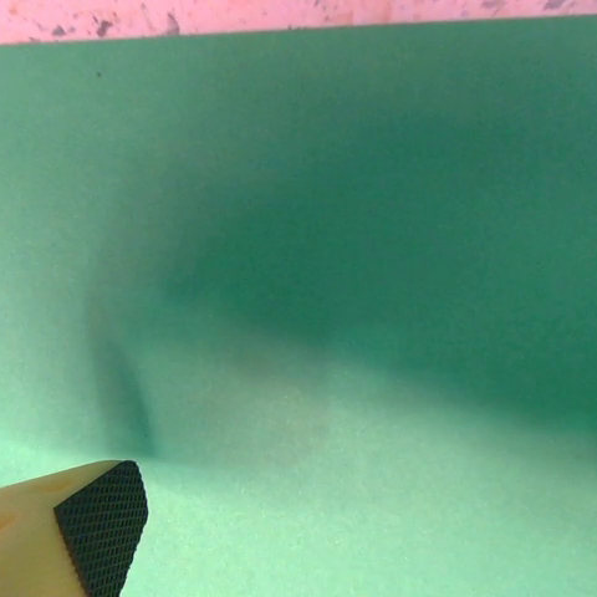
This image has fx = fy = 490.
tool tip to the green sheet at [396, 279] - 0.040 m
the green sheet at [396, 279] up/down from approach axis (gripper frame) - up by 0.038 m
